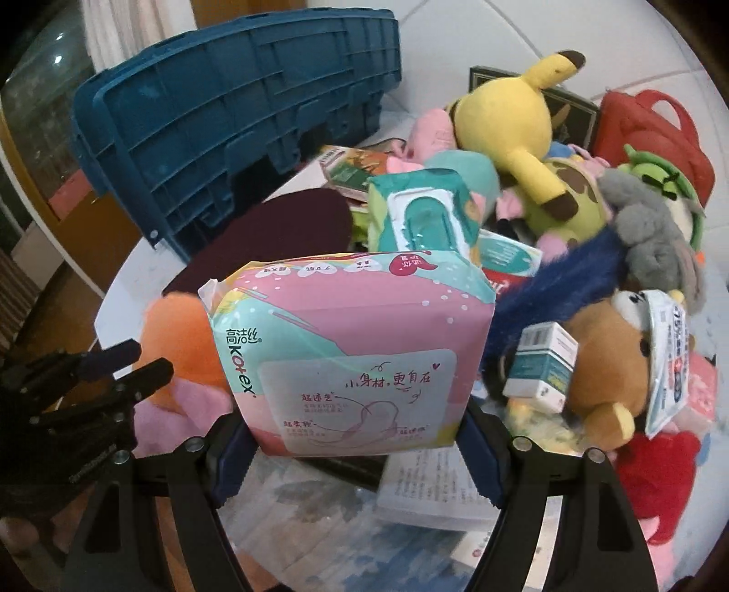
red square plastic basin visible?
No
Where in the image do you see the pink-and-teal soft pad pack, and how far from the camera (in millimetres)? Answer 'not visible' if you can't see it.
(x=346, y=355), 73 mm
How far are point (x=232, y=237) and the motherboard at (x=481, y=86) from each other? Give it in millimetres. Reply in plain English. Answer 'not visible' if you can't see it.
not visible
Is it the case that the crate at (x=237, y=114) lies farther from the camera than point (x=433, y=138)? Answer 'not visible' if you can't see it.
No
